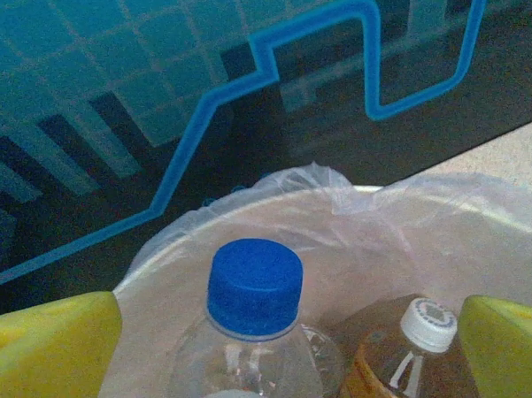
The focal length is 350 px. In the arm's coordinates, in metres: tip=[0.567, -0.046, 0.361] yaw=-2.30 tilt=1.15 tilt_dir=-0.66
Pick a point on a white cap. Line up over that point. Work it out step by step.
White cap: pixel (427, 323)
Going straight down, the gripper lands at: (305, 344)
Offset right in the picture ≈ 0.063 m
Offset up in the picture ≈ 0.035 m
Picture right, in the arm's axes = (cos(yaw), sin(yaw)) = (cos(-2.30), sin(-2.30)) = (-0.666, -0.746)
Picture up, in the arm's axes = (-sin(yaw), cos(yaw)) = (0.746, -0.666)
Move = offset right × picture right + offset up × picture up = 0.063 × (-0.666, -0.746) + 0.035 × (0.746, -0.666) = (-0.016, -0.070) m
Target = tip + move = (0.567, -0.046) + (-0.016, -0.070) = (0.551, -0.116) m
Length of the move = √((-0.016)² + (-0.070)²) = 0.072 m
Lined up already (within 0.02 m)? 0.072 ≥ 0.02, so no
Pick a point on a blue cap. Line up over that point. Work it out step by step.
Blue cap: pixel (255, 287)
Going straight down, the gripper lands at: (305, 344)
Offset right in the picture ≈ -0.011 m
Offset up in the picture ≈ 0.010 m
Picture right, in the arm's axes = (cos(yaw), sin(yaw)) = (cos(-2.30), sin(-2.30)) = (-0.666, -0.746)
Picture up, in the arm's axes = (-sin(yaw), cos(yaw)) = (0.746, -0.666)
Move = offset right × picture right + offset up × picture up = -0.011 × (-0.666, -0.746) + 0.010 × (0.746, -0.666) = (0.015, 0.002) m
Target = tip + move = (0.567, -0.046) + (0.015, 0.002) = (0.582, -0.044) m
Length of the move = √(0.015² + 0.002²) = 0.015 m
Lined up already (within 0.02 m)? 0.015 < 0.02, so yes
